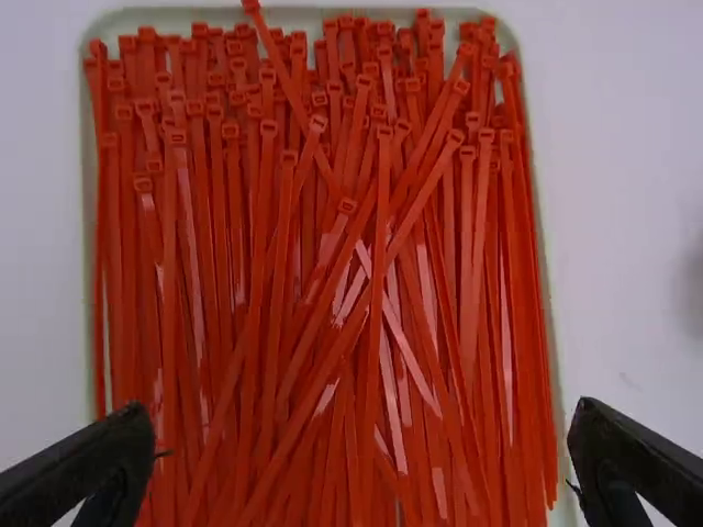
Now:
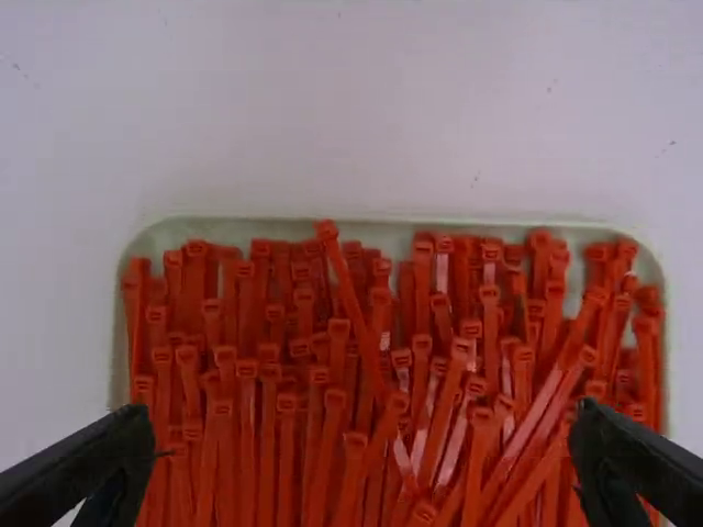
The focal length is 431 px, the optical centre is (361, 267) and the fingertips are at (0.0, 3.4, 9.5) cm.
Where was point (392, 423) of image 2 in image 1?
[316, 138]
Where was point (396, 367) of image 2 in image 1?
[316, 105]
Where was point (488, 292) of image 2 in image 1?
[383, 52]
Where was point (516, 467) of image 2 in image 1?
[419, 172]
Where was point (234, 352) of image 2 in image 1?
[184, 96]
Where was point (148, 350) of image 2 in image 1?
[112, 113]
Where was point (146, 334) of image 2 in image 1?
[109, 101]
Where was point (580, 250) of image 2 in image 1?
[455, 29]
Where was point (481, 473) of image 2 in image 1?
[391, 181]
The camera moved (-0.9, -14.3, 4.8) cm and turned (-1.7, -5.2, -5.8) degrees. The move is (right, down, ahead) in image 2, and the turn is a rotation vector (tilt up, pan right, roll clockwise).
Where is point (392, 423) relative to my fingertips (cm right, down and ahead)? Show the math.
In image 1: (316, 138)
Lens distortion: small
With the camera's turn undone = (316, 138) rotated by (1.7, 5.2, 5.8) degrees = (369, 123)
Parallax in y = 123 - 423 = -300 px
Pixels from centre = 123 - 267 = -144 px
Depth = (focal length · move down - pixels from centre · move ahead) / parallax = (431 · (-14.3) - (-144) · 4.8) / (-300) = (-6163.3 - (-691.2)) / (-300) = -5472.1 / (-300) = 18.2 cm
Right of the camera = (x - centre x) · depth / focal length = (392 - 361) · 18.2 / 431 = 1.3 cm
Down from the camera = (y - centre y) · depth / focal length = (423 - 267) · 18.2 / 431 = 6.6 cm
From the fingertips = (right, down, depth) - fingertips = (1.3, 6.6, 18.2) - (0.0, 3.4, 9.5) = (1.3, 3.2, 8.7) cm
Between the fingers? no
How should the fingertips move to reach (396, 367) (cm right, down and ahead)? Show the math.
In image 1: (316, 105)
Lens distortion: small
With the camera's turn undone = (316, 105) rotated by (1.7, 5.2, 5.8) degrees = (372, 89)
Parallax in y = 89 - 367 = -278 px
Pixels from centre = 89 - 267 = -178 px
Depth = (focal length · move down - pixels from centre · move ahead) / parallax = (431 · (-14.3) - (-178) · 4.8) / (-278) = (-6163.3 - (-854.4)) / (-278) = -5308.9 / (-278) = 19.1 cm
Right of the camera = (x - centre x) · depth / focal length = (396 - 361) · 19.1 / 431 = 1.6 cm
Down from the camera = (y - centre y) · depth / focal length = (367 - 267) · 19.1 / 431 = 4.4 cm
From the fingertips = (right, down, depth) - fingertips = (1.6, 4.4, 19.1) - (0.0, 3.4, 9.5) = (1.6, 1.0, 9.6) cm
Between the fingers? no
